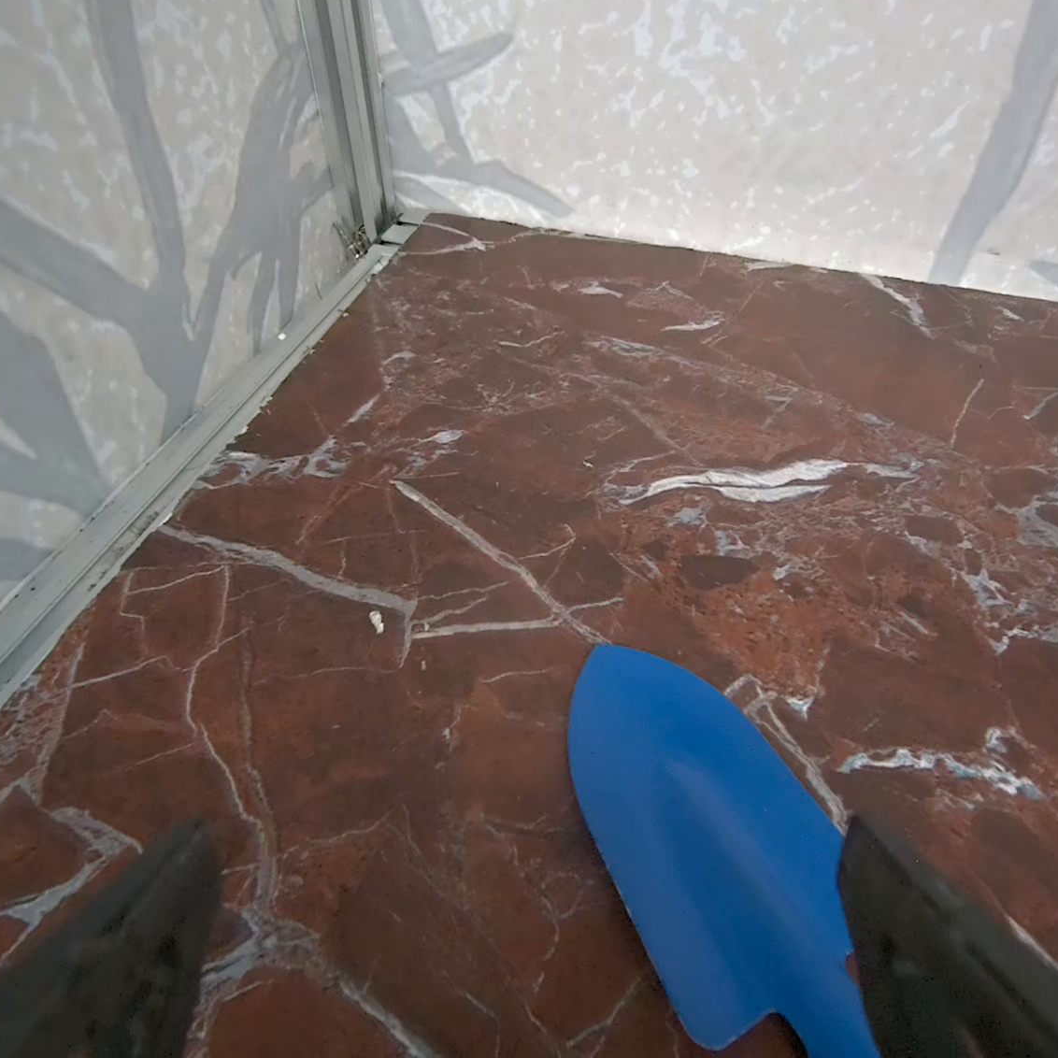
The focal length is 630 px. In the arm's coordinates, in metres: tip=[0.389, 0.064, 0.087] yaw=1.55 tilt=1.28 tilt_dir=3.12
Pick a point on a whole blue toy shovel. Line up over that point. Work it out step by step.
Whole blue toy shovel: pixel (721, 845)
Where the gripper would land: (522, 985)
Error right in the picture ≈ 0.051 m
Error up in the picture ≈ 0.025 m
Picture right, in the arm's axes = (cos(yaw), sin(yaw)) = (cos(1.55), sin(1.55)) = (0.021, 1.000)
Picture up, in the arm's axes = (-sin(yaw), cos(yaw)) = (-1.000, 0.021)
Move = error right * picture right + error up * picture up = 0.051 * (0.021, 1.000) + 0.025 * (-1.000, 0.021) = (-0.024, 0.052) m
Target = tip + move = (0.389, 0.064) + (-0.024, 0.052) = (0.365, 0.116) m
Distance to move = sqrt((-0.024)^2 + 0.052^2) = 0.057 m
Lined up before the move (within 0.02 m)? 0.057 >= 0.02, so no
